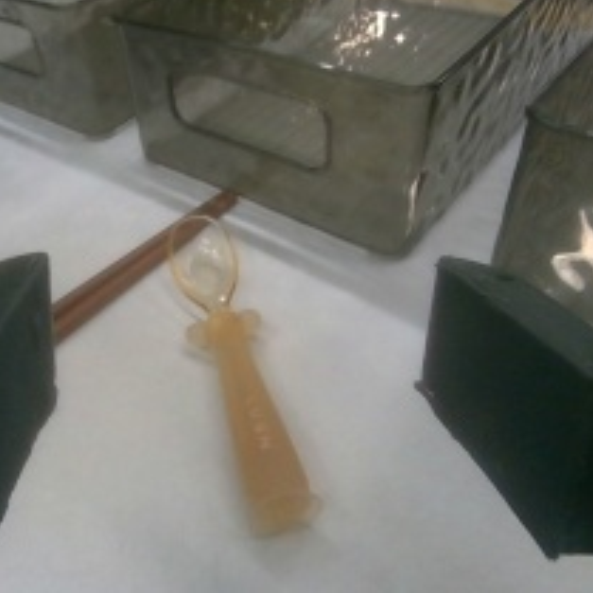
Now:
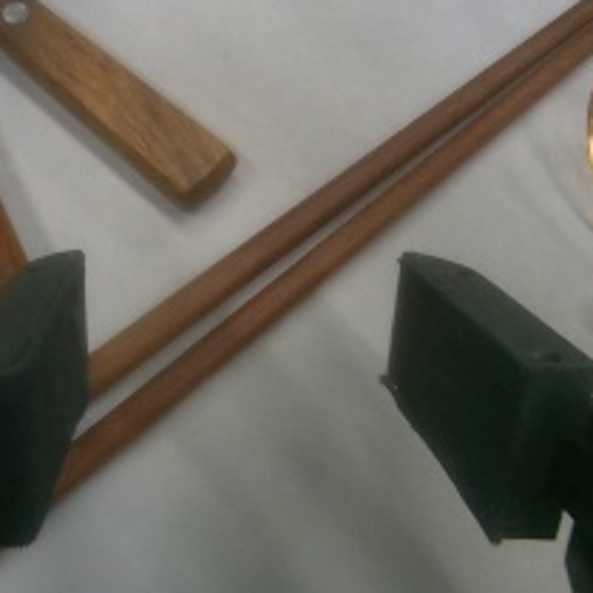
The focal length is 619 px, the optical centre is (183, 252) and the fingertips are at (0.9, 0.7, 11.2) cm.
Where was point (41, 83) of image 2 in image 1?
out of view
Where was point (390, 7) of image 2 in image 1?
[93, 234]
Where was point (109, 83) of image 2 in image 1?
out of view
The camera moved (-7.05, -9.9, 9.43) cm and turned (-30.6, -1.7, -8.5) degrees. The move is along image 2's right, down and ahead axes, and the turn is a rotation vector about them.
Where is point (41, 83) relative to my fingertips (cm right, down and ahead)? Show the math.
Same point in image 1: out of view, so can't triangulate
Depth by eye: about 13.9 cm
Right of the camera = (x - centre x) * depth / focal length = (41 - 183) * 13.9 / 619 = -3.2 cm
Down from the camera = (y - centre y) * depth / focal length = (83 - 252) * 13.9 / 619 = -3.8 cm
Offset = (right, down, depth) - fingertips = (-3.2, -3.8, 13.9) - (0.9, 0.7, 11.2) = (-4.1, -4.5, 2.7) cm
Would closing now pinch that exact spot? no
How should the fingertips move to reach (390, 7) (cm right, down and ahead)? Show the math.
Same point in image 1: (93, 234)
Lens distortion: small
Corrected for the turn = (93, 234) rotated by (30.6, 1.7, 8.5) degrees = (129, -152)
Disparity in x = 129 - 390 = -261 px
Pixels from centre = 129 - 183 = -54 px
Depth = (focal length * move right - pixels from centre * move ahead) / disparity = (619 * (-7.05) - (-54) * 9.43) / (-261) = (-4363.95 - (-509.22)) / (-261) = -3854.73 / (-261) = 14.8 cm
Right of the camera = (x - centre x) * depth / focal length = (390 - 183) * 14.8 / 619 = 4.9 cm
Down from the camera = (y - centre y) * depth / focal length = (7 - 252) * 14.8 / 619 = -5.9 cm
Offset = (right, down, depth) - fingertips = (4.9, -5.9, 14.8) - (0.9, 0.7, 11.2) = (4.0, -6.6, 3.6) cm
Would closing now pinch that exact spot? no
